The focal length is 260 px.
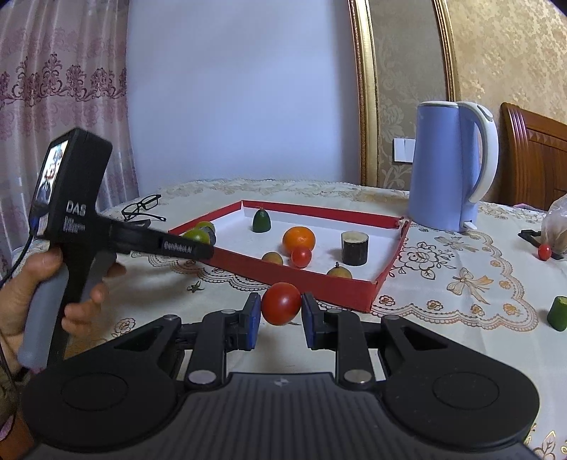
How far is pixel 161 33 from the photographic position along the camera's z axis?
1.006 m

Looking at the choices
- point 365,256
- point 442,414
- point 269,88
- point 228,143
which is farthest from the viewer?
point 228,143

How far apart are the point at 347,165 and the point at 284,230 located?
2.408 ft

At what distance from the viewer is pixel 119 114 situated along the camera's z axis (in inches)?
46.93

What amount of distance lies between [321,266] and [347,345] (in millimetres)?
261

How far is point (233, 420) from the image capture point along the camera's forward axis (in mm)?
43

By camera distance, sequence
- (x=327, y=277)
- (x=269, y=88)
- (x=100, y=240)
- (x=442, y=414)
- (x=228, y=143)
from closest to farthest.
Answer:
(x=442, y=414), (x=100, y=240), (x=327, y=277), (x=269, y=88), (x=228, y=143)

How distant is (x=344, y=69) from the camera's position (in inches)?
35.65

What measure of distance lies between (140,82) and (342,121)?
1115 millimetres

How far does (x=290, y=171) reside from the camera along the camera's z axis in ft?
3.726

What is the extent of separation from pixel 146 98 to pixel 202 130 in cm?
43.2

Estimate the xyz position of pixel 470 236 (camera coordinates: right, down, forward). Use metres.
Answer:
(0.334, 0.000, 0.379)

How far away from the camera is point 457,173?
1.212ft

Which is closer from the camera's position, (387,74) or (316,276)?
(316,276)

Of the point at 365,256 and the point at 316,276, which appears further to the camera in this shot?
the point at 365,256

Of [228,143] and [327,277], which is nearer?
[327,277]

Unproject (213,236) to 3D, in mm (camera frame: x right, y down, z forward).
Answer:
(-100, -1, 388)

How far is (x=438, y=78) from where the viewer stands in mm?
736

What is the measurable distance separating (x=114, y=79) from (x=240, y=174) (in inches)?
38.77

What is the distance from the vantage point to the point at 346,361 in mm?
63

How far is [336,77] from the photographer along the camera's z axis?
93.0 cm

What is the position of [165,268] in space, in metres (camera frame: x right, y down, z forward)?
(-0.163, 0.046, 0.349)

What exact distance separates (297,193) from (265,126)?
572 mm
